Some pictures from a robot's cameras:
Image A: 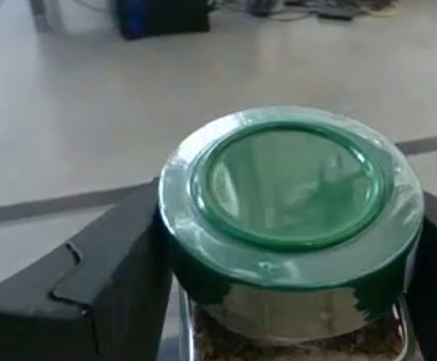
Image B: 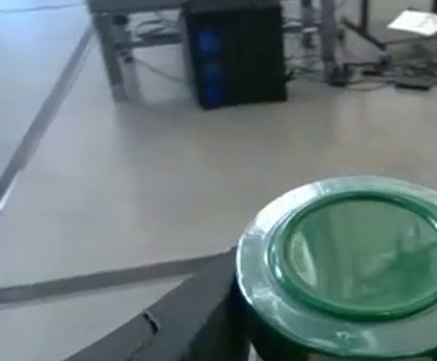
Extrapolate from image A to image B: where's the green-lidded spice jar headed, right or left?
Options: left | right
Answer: right
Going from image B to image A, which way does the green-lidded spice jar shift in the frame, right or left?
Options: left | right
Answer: left
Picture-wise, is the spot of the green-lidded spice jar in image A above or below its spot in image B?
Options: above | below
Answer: above
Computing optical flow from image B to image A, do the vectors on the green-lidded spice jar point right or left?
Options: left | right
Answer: left
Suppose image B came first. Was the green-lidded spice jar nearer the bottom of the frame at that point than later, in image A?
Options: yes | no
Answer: yes
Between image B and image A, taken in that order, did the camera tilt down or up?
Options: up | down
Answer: down
